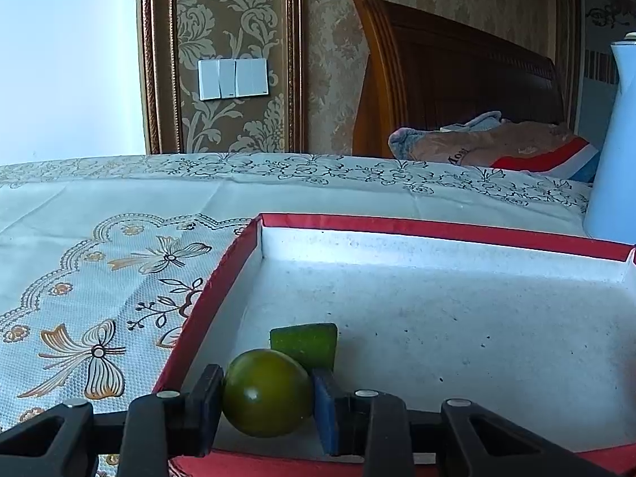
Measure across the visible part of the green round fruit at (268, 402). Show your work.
Real size ≈ 3.0 cm
Opposite edges: (268, 349), (268, 437)
Apparent size = 437 − 349 = 88 px
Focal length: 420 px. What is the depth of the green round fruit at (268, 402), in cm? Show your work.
Depth = focal length × real size ÷ apparent size = 420 × 3.0 ÷ 88 = 14.3 cm
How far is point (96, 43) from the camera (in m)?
0.71
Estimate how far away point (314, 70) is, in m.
1.05
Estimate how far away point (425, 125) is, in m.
1.18
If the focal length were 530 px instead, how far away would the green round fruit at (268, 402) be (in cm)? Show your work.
Depth = focal length × real size ÷ apparent size = 530 × 3.0 ÷ 88 = 18.1 cm
